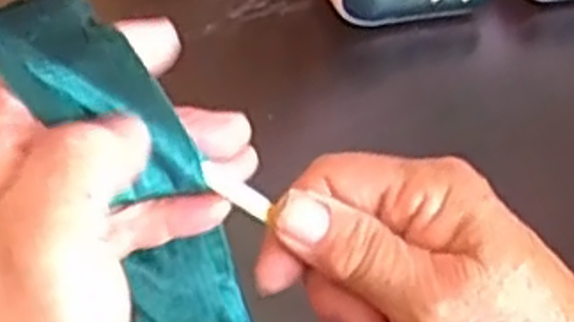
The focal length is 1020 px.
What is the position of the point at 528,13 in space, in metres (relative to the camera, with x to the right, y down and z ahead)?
(0.137, -0.084, 0.571)

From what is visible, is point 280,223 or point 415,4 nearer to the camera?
point 280,223

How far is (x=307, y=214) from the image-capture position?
1.056 feet

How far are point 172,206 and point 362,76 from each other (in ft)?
0.82

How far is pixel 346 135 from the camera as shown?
1.801ft

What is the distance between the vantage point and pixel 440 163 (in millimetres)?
333

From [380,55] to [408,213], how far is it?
23.3 centimetres

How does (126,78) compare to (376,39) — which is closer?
(126,78)

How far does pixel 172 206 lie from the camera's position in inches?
12.45

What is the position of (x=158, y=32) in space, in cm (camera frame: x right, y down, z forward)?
(-3.9, -3.9, 31.2)

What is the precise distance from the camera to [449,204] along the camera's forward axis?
0.32 metres

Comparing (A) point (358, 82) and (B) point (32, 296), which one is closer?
(B) point (32, 296)

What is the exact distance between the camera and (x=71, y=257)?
0.25 meters

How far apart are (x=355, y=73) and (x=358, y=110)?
0.02 meters

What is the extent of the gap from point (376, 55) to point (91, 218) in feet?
1.04

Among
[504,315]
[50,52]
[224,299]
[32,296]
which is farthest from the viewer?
[224,299]

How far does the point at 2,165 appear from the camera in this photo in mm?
258

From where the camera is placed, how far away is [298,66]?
0.54m

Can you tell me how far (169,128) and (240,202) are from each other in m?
0.04

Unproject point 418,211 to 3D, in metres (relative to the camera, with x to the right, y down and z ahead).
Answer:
(0.042, 0.016, 0.325)

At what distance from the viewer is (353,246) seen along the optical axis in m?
0.32

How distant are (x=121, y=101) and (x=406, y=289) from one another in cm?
10.4

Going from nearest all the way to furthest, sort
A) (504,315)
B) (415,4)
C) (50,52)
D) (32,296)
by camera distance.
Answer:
1. (32,296)
2. (50,52)
3. (504,315)
4. (415,4)
